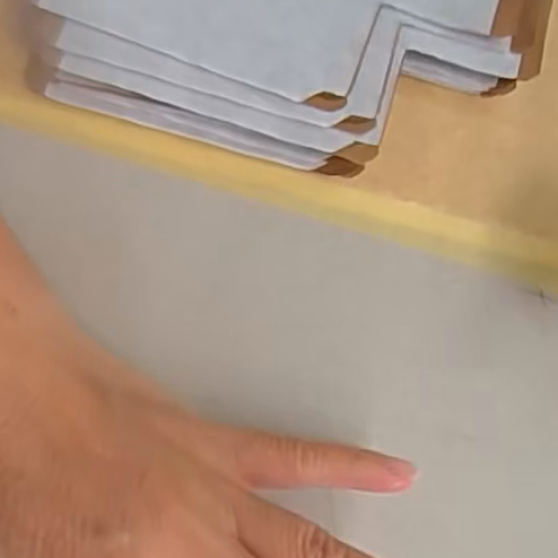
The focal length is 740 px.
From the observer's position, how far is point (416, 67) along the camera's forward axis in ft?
1.039

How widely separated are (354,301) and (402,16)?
0.119m

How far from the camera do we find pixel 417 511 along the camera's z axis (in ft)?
0.952

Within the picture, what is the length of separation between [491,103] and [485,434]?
0.436 ft

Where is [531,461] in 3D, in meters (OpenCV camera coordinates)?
(0.089, 0.063, 0.300)

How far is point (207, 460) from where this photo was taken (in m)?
0.255

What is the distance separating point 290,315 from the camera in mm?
299

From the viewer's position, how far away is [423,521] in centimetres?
28.9

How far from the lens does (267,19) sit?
304 millimetres

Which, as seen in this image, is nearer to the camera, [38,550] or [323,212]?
[38,550]

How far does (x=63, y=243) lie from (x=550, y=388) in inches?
7.63

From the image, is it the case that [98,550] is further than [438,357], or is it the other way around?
[438,357]

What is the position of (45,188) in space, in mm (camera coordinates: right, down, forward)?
(-96, -37, 296)

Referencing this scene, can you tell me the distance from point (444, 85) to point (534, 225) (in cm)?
6.7

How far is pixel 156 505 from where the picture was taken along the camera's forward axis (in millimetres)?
233

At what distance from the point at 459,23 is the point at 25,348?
21.5 centimetres

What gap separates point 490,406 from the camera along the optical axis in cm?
30.4

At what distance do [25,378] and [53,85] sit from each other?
12.6 cm

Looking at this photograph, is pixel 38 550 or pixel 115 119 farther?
pixel 115 119

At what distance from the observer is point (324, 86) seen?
30.0 centimetres

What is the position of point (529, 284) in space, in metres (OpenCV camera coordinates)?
(0.096, 0.000, 0.314)
